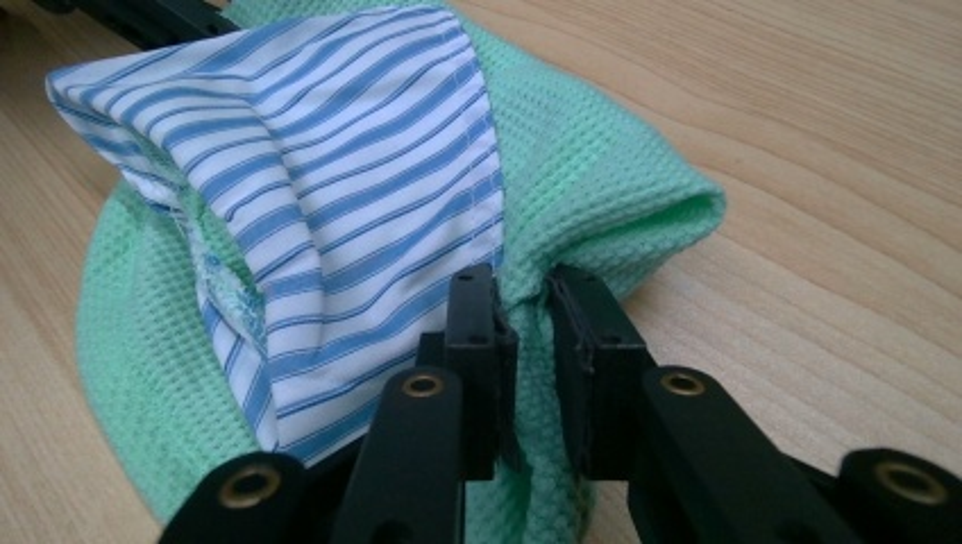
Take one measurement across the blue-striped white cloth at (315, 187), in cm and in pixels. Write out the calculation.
Physical size ~ 7.7 cm
Edges: (193, 262), (482, 86)
Size in pixels = sqrt((482 - 193)**2 + (262 - 86)**2) = 338 px
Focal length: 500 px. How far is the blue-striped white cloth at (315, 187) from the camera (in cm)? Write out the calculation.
Depth = focal length * physical size / size in pixels = 500 * 7.7 / 338 = 11.4 cm
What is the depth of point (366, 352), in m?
0.093
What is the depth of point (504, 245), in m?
0.100
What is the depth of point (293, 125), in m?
0.122
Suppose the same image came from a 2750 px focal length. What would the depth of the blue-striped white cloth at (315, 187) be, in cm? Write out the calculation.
Depth = focal length * physical size / size in pixels = 2750 * 7.7 / 338 = 62.6 cm
